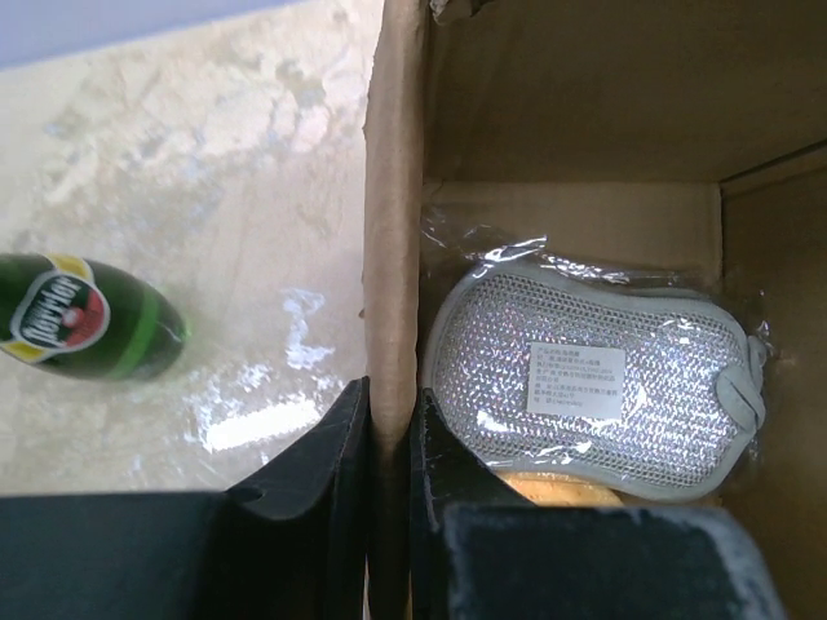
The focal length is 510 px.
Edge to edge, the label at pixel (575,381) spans 4.2 centimeters.
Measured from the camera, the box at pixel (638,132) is 20.7 centimeters away.
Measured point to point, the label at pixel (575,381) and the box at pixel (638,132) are 10.9 centimeters apart.
